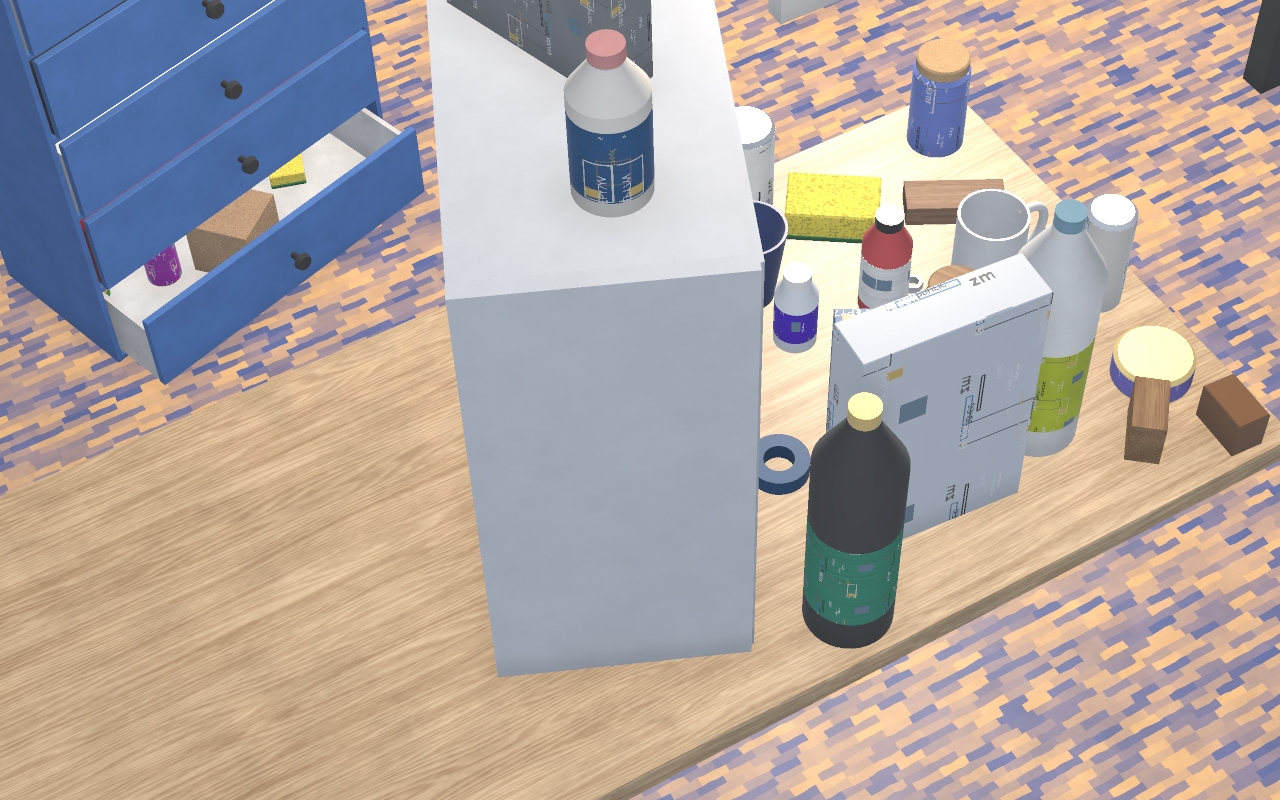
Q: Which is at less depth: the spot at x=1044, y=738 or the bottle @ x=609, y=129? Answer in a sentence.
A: Comparing the spot at x=1044, y=738 and the bottle @ x=609, y=129, the smaller distance from the camera belongs to the bottle @ x=609, y=129.
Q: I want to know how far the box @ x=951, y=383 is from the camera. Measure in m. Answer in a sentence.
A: Relative to the camera, the box @ x=951, y=383 sits at a depth of 2.00 m.
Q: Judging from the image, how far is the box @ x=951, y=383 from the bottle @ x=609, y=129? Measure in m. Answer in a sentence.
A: The real-world distance between the box @ x=951, y=383 and the bottle @ x=609, y=129 is approximately 0.51 m.
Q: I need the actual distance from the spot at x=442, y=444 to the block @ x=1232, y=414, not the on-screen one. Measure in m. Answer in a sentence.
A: Going straight from the spot at x=442, y=444 to the block @ x=1232, y=414 covers 0.80 m.
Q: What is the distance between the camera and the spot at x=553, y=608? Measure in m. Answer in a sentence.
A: The camera depth at the spot at x=553, y=608 is 1.99 m.
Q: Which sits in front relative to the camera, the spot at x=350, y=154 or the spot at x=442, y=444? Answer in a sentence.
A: Of the spot at x=350, y=154 and the spot at x=442, y=444, the shallower in depth is the spot at x=442, y=444.
